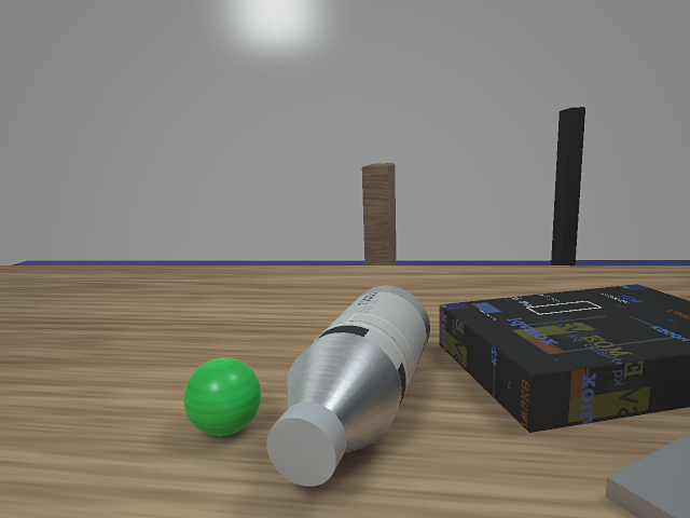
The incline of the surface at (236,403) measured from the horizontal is 78°.
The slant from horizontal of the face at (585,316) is 0°.
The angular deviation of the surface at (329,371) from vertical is 63°.
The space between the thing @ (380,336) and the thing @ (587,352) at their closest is 20 mm.
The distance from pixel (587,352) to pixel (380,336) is 115 mm.
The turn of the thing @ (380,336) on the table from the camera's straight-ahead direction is 19°.
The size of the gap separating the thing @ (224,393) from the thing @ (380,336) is 18 mm.
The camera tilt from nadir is 78°.
